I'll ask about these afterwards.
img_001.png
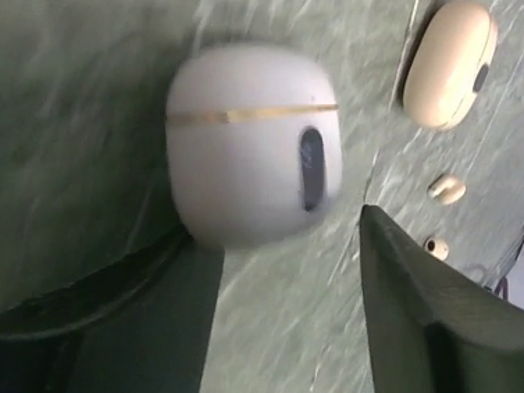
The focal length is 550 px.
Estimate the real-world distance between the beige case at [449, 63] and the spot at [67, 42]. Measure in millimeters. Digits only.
146
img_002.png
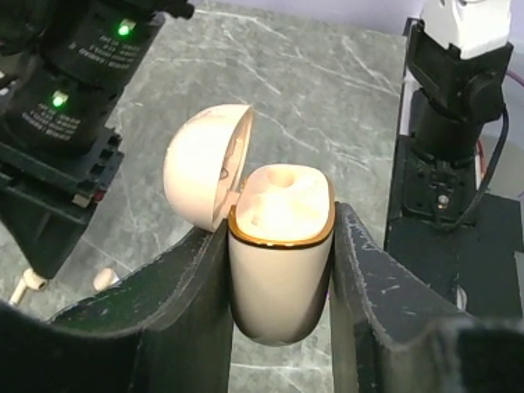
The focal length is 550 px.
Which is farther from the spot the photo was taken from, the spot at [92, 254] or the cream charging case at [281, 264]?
spot at [92, 254]
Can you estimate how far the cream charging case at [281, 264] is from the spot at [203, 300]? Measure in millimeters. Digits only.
18
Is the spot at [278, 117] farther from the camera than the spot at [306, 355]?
Yes
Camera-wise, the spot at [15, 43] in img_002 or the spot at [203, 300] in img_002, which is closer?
spot at [203, 300] in img_002
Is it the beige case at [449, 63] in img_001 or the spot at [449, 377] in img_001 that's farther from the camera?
beige case at [449, 63] in img_001
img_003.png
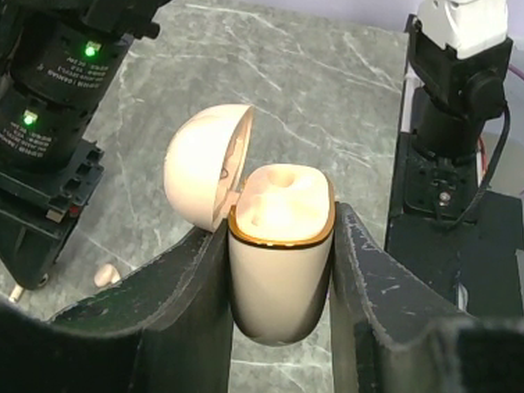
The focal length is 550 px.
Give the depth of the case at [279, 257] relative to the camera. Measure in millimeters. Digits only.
108
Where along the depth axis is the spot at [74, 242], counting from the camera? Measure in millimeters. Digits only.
462
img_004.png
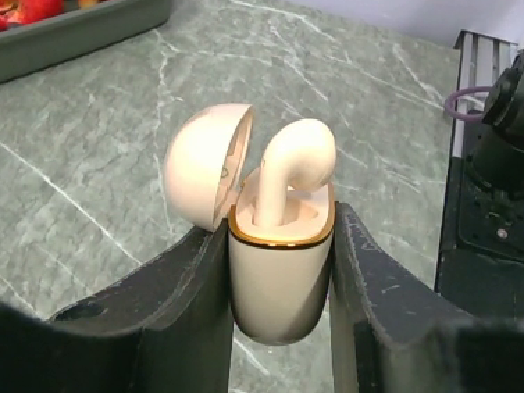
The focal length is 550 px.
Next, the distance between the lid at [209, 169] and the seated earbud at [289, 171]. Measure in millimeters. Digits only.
17
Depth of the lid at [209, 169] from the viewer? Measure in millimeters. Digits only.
108
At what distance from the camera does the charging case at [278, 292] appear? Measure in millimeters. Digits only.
112
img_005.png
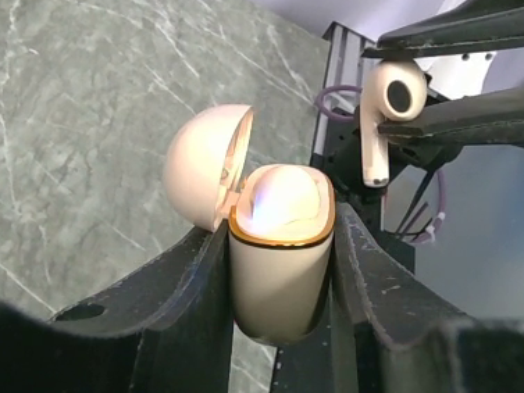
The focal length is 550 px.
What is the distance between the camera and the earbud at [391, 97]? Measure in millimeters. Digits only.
117
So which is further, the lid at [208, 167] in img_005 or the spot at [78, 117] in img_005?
spot at [78, 117] in img_005
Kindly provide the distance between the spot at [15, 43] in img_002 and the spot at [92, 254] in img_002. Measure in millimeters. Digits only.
215
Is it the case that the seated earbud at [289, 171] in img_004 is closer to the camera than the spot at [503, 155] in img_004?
Yes
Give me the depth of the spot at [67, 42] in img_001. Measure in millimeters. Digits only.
96
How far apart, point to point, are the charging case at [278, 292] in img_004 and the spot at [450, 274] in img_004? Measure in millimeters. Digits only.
362
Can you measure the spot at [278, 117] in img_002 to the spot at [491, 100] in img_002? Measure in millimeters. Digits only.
229
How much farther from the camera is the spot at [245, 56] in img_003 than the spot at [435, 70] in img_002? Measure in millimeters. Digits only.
213
